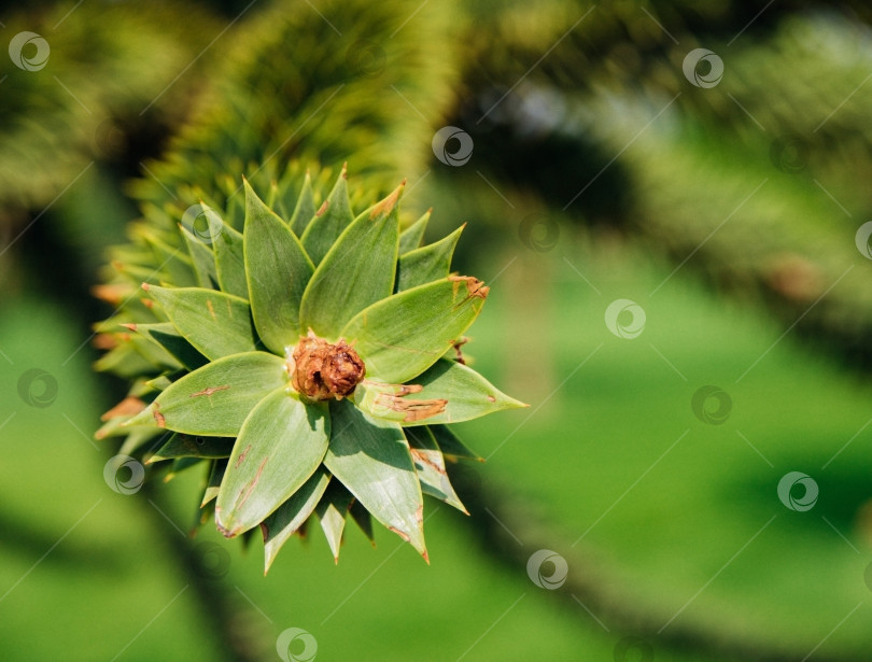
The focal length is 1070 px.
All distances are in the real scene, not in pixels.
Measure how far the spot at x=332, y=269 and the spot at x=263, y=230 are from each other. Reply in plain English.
Straight-line distance, the spot at x=332, y=269 to the spot at x=263, y=230: 17 mm.
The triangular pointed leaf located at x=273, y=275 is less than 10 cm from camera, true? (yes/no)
no
